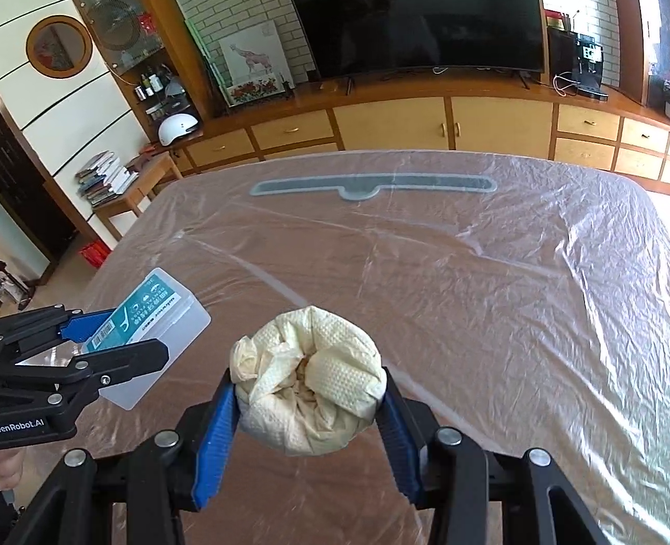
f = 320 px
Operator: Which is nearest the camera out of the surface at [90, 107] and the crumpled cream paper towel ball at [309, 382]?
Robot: The crumpled cream paper towel ball at [309, 382]
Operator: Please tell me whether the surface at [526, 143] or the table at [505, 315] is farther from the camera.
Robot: The surface at [526, 143]
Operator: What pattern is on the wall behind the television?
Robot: The wall has a pattern of pale rectangular bricks with darker lines between them.
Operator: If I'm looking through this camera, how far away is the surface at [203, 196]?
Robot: 404 mm
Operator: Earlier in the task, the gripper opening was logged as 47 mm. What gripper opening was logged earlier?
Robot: 47 mm
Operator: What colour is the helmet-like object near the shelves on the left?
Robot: White
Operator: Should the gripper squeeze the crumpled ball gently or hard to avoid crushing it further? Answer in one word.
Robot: Gently
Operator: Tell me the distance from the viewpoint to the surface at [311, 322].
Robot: 117 mm
